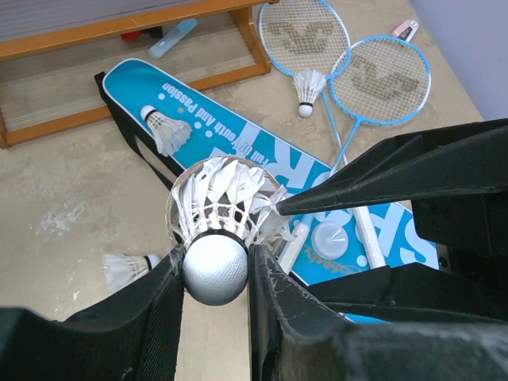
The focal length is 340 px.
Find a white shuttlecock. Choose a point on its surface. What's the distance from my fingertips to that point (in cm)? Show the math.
Where the fingertips would meet: at (225, 251), depth ≈ 14.8 cm
White shuttlecock: at (309, 79), depth ≈ 68.9 cm
Forward = object depth − fingertip depth = 68.9 − 14.8 = 54.1 cm
Right of the fingertips ≈ 14.1 cm
Down from the fingertips ≈ -25.6 cm
Distance = √(forward² + right² + down²) = √(54.1² + 14.1² + (-25.6)²) = 61.5 cm
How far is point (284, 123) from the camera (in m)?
0.664
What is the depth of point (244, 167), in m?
0.181
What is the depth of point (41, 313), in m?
0.493
